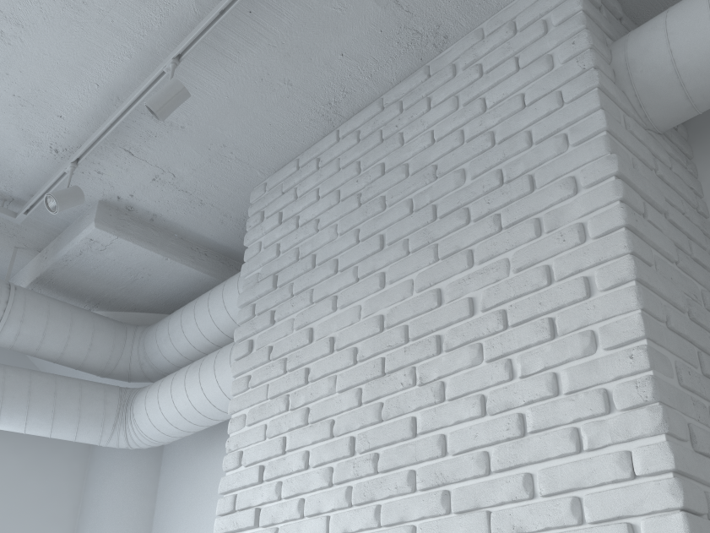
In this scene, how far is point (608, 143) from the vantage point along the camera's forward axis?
197cm

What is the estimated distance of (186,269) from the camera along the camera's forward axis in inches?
147

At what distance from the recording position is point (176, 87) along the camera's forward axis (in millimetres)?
2501

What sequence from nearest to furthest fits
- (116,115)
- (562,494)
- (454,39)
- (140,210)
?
(562,494)
(454,39)
(116,115)
(140,210)

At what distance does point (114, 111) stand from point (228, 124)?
447 millimetres

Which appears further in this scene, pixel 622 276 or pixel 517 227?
pixel 517 227

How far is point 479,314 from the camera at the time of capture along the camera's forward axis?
2.08 m

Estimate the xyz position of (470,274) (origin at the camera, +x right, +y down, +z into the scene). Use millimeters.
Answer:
(333, 22, 2160)

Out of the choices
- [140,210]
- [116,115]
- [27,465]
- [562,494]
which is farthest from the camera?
[27,465]

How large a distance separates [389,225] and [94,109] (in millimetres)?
1309

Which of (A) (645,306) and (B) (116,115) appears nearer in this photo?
(A) (645,306)

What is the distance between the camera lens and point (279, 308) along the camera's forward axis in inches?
111

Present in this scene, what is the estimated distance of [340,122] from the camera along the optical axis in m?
3.00

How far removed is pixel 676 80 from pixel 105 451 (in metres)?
3.54

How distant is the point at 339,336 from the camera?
2487 mm

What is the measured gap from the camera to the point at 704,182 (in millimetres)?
2388

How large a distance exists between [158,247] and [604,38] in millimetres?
2232

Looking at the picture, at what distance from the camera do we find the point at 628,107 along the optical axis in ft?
7.08

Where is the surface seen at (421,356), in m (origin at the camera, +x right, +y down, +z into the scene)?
(0.19, 0.26, 2.17)

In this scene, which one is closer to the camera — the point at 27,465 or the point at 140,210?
the point at 140,210

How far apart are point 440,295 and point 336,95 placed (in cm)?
103

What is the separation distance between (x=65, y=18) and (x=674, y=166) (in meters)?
2.04

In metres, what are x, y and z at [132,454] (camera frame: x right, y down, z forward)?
(-1.27, 1.07, 4.22)
